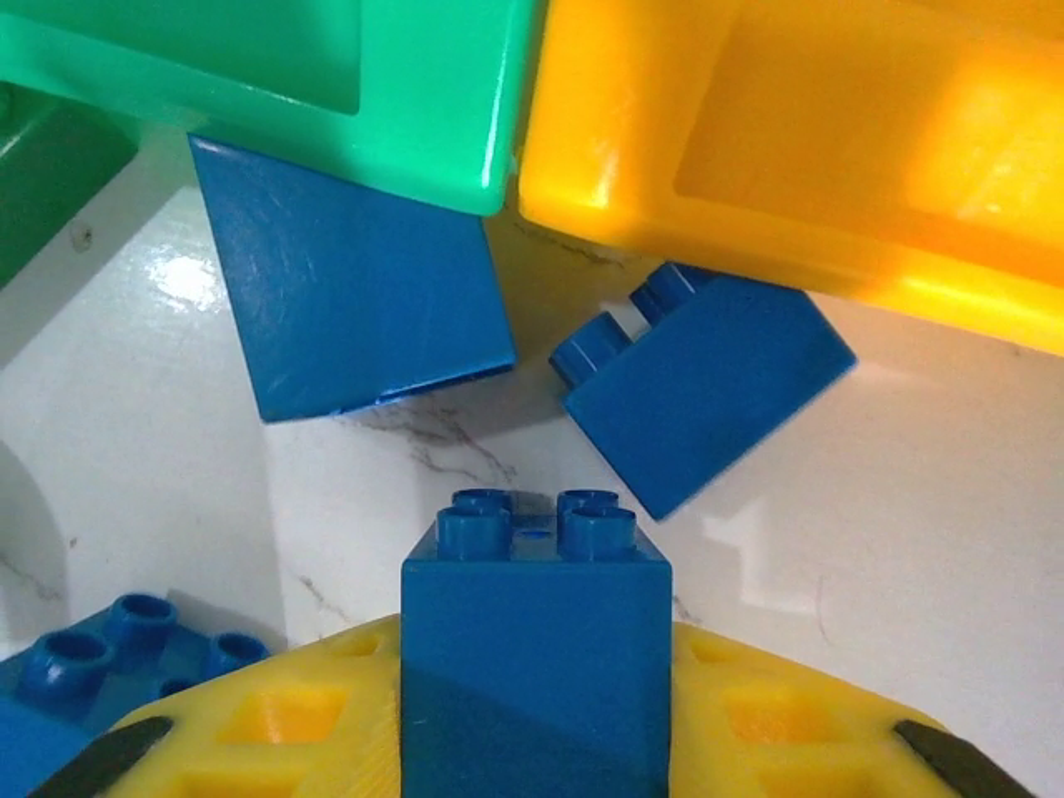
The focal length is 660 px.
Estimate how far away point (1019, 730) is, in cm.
11.0
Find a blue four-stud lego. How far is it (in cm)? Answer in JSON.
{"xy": [97, 669], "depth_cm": 8.5}
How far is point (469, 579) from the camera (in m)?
0.07
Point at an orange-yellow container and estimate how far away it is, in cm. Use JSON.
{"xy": [862, 150], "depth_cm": 6.1}
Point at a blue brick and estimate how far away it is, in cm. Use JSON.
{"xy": [733, 353], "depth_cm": 7.8}
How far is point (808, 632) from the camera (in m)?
0.11
